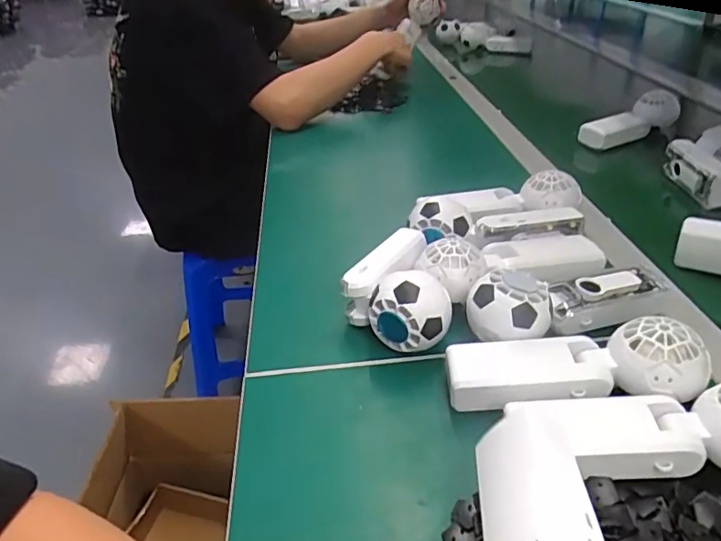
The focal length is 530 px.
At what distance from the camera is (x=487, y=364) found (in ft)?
1.225

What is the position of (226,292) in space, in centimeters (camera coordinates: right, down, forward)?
(-37.1, 6.2, 147.4)

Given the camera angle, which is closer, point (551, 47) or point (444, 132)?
point (444, 132)

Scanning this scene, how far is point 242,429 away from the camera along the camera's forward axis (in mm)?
405

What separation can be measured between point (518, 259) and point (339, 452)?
227 mm

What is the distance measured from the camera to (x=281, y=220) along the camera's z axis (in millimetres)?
886

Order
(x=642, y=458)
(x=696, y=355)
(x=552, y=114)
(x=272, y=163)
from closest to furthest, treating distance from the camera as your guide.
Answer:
(x=642, y=458) → (x=696, y=355) → (x=272, y=163) → (x=552, y=114)

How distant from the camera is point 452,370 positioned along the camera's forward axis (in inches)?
14.61

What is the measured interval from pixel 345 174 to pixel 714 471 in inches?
25.84

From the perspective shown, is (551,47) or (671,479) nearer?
(671,479)

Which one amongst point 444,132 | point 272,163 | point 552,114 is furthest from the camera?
point 552,114

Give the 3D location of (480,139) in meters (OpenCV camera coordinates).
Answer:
(0.216, -0.237, 0.962)

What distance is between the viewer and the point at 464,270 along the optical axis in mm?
443

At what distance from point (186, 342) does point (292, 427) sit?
129.3 centimetres

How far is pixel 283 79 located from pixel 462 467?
755 millimetres

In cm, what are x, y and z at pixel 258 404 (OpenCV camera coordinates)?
(-7.9, 10.3, 41.1)

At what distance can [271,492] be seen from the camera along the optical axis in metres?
0.381

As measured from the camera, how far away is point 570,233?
1.700ft

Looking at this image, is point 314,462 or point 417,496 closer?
point 417,496

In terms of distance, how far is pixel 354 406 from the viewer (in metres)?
0.390

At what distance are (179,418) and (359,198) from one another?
1.622ft

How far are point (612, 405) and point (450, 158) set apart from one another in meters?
0.677

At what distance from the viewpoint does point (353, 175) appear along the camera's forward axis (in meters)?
0.874
